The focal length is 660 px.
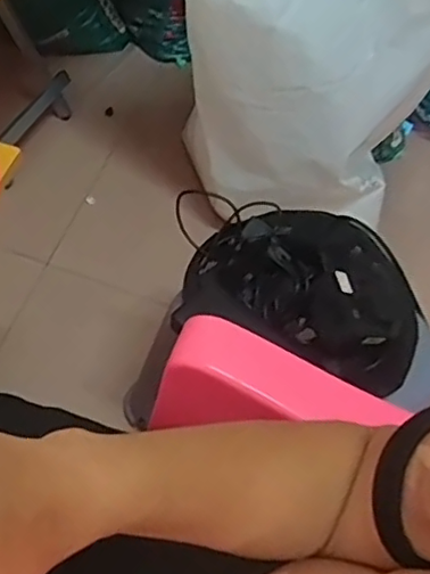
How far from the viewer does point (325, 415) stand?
50.5 centimetres

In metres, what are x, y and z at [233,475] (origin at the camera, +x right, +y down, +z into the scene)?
(0.008, 0.095, 0.347)

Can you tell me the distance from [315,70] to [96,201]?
47.6 centimetres

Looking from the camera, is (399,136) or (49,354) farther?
(399,136)

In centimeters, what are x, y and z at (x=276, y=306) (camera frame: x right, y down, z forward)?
(6.3, 2.0, 74.6)

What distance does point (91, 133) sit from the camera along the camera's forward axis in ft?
4.205

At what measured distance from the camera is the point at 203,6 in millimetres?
870

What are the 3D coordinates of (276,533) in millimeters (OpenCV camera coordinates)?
(31, 131, 372)

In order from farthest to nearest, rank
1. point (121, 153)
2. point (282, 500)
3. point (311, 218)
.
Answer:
point (121, 153) > point (311, 218) > point (282, 500)

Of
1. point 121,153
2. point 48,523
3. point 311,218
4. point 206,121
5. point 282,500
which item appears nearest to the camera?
point 48,523

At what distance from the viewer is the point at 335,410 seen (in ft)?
1.662

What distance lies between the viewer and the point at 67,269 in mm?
1117

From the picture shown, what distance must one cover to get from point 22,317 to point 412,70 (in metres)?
0.676

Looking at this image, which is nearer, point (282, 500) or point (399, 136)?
point (282, 500)

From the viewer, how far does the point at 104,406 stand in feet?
3.440

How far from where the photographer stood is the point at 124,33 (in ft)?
4.648

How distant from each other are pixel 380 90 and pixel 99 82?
1.972 feet

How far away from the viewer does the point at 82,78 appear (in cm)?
129.6

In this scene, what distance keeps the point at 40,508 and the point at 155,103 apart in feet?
3.867

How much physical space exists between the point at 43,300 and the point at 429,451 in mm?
829

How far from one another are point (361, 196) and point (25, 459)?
855mm

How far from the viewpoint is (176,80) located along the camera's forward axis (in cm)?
135.8
